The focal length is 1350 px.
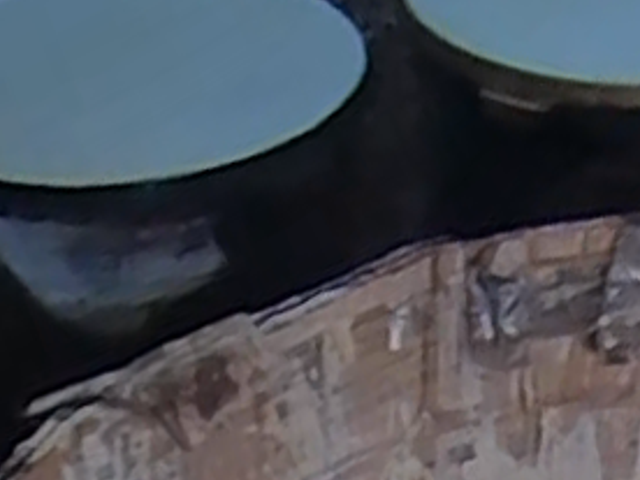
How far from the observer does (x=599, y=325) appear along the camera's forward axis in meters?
1.110

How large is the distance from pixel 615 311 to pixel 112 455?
1.428 feet

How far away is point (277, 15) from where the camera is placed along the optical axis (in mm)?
1266

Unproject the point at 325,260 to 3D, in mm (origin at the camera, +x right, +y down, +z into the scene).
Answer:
(6, 22, 1404)

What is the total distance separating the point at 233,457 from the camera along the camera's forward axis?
102.9 cm

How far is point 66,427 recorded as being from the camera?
2.920 ft

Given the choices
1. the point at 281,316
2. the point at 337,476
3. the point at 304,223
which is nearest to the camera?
the point at 281,316

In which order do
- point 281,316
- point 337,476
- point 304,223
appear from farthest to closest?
point 304,223, point 337,476, point 281,316

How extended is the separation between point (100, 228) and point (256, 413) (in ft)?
0.601

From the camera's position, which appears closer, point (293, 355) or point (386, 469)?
point (293, 355)

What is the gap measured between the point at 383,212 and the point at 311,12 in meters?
0.242

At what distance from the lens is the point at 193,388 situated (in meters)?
0.923

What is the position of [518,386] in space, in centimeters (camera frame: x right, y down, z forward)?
(17.1, 12.6, 115.4)

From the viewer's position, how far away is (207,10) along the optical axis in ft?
4.235

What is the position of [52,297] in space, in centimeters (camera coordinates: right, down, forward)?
(-21.2, 4.6, 108.6)

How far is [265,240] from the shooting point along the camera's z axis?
1.298 meters

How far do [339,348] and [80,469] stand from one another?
0.227 meters

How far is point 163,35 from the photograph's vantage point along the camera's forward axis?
1261mm

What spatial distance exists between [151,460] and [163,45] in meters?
0.443

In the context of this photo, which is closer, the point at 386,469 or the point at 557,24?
the point at 386,469

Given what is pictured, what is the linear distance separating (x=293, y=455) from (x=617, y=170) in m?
0.345

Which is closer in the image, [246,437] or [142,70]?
[246,437]

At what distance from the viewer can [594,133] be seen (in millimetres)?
1076
